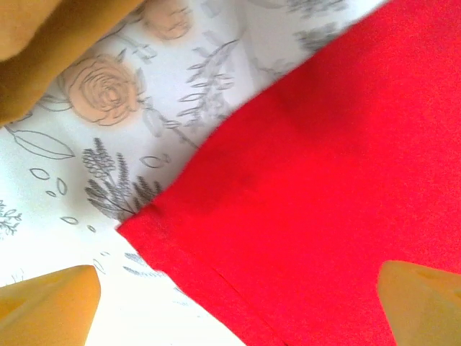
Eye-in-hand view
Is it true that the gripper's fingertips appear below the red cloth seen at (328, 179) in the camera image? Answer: Yes.
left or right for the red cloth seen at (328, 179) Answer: Going by the photo, right.
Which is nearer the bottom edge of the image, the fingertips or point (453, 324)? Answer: Point (453, 324) is closer to the bottom edge than the fingertips.
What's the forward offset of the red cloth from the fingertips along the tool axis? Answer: Roughly 6.8 cm.
